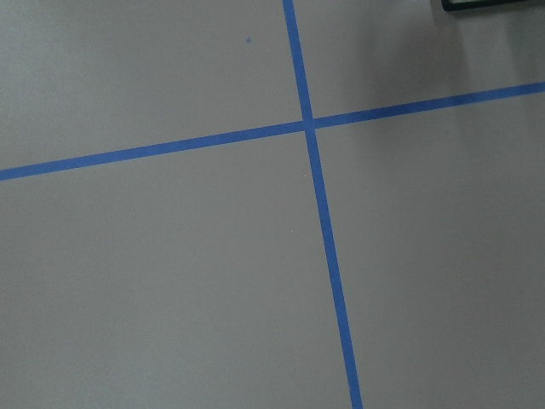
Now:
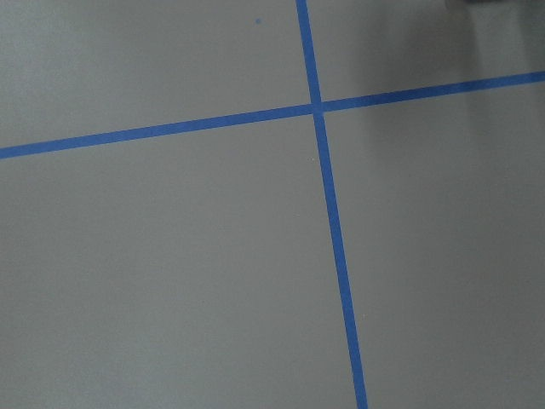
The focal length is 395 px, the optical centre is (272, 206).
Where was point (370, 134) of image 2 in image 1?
[361, 149]
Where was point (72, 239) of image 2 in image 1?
[69, 259]
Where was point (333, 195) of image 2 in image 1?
[326, 211]
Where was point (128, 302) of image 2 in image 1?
[125, 320]
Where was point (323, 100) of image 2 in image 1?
[314, 116]
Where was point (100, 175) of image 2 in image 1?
[96, 195]
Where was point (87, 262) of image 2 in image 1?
[83, 281]
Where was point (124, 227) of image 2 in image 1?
[120, 246]
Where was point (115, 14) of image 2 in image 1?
[108, 36]
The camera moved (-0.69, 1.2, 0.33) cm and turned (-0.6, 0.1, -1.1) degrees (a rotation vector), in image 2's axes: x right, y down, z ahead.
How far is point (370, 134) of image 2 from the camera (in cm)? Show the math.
In image 1: (361, 149)
Lens distortion: small
Corrected for the turn = (361, 149) rotated by (0.6, -0.1, 1.1) degrees = (362, 147)
Parallax in y = 147 − 134 = 13 px
Pixels from centre = 147 − 206 = -59 px
Depth = (focal length × move down − pixels from centre × move ahead) / parallax = (395 × 1.2 − (-59) × 0.33) / 13 = (474 − (-19.47)) / 13 = 493.47 / 13 = 38.0 cm
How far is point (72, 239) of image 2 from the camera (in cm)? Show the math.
In image 1: (69, 259)
Lens distortion: small
Corrected for the turn = (69, 259) rotated by (0.6, -0.1, 1.1) degrees = (67, 251)
Parallax in y = 251 − 239 = 12 px
Pixels from centre = 251 − 206 = 45 px
Depth = (focal length × move down − pixels from centre × move ahead) / parallax = (395 × 1.2 − 45 × 0.33) / 12 = (474 − 14.85) / 12 = 459.15 / 12 = 38.3 cm
